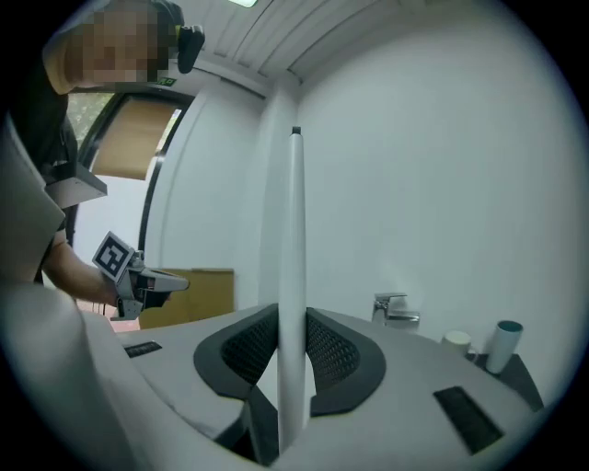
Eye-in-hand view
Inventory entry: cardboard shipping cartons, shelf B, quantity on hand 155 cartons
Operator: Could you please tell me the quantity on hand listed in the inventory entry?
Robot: The quantity on hand is 155 cartons.
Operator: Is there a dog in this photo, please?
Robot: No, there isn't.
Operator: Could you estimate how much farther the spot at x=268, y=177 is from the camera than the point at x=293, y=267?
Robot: 71.1 centimetres
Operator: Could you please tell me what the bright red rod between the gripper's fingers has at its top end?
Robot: The rod is actually white, and it has a small dark tip at its top end.
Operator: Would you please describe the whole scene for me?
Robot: A gripper with dark, textured fingers holds a slender upright object in a room with pale walls. On the left, a person with a blurred face holds a device bearing a square black-and-white marker, near a window and a brown box. On the right are a metal faucet and a couple of cup-like containers.
